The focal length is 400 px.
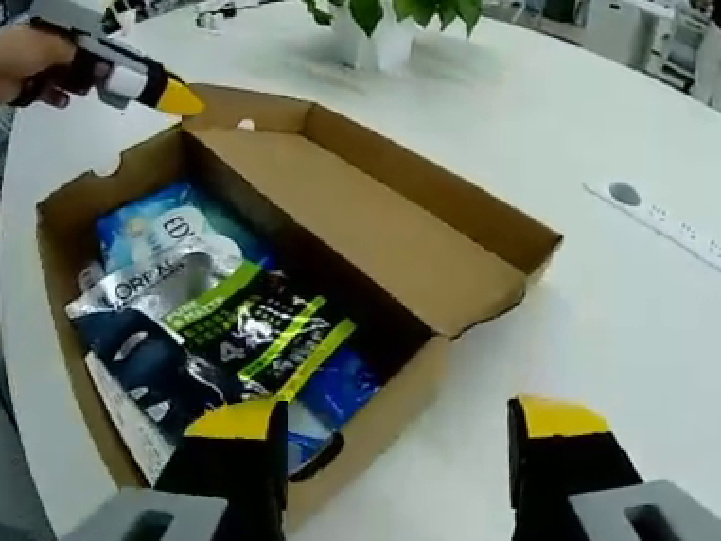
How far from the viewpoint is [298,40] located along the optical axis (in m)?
0.74

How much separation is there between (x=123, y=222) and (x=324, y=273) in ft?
0.68

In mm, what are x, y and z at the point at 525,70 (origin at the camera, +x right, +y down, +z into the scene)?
(294, -357, 611)

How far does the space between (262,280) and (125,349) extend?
0.09m

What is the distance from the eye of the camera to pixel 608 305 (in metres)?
0.28

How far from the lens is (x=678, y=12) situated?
5.140 ft

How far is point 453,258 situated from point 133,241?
25.1cm

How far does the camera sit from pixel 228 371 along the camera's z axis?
0.18 meters

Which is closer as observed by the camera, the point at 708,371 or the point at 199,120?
the point at 708,371

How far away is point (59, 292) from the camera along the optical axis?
213 millimetres

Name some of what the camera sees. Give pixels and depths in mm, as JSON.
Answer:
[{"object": "flat socket plate", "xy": [697, 243], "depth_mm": 313}, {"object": "round white table", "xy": [697, 386], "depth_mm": 216}, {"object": "brown cardboard shoe box", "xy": [70, 207], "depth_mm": 270}]

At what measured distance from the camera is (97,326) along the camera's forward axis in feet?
0.66

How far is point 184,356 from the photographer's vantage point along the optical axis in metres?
0.19

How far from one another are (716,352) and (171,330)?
401mm

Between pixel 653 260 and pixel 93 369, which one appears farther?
pixel 653 260

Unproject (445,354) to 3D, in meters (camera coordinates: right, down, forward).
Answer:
(0.040, 0.040, 0.184)

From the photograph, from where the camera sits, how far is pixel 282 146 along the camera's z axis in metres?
0.35

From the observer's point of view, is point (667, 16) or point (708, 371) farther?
point (667, 16)
